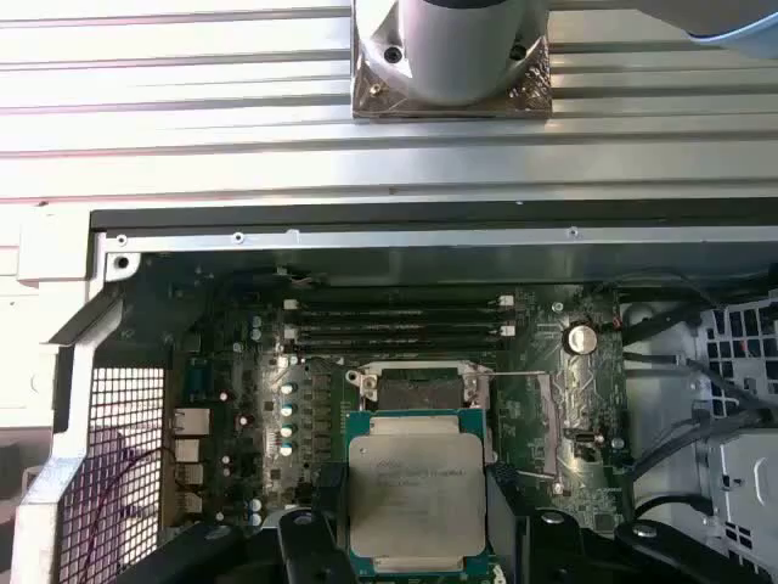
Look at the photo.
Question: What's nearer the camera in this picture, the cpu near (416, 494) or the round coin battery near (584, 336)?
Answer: The cpu is nearer.

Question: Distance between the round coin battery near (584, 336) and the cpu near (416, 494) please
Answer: Around 225 mm.

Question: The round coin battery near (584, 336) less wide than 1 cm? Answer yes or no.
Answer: no

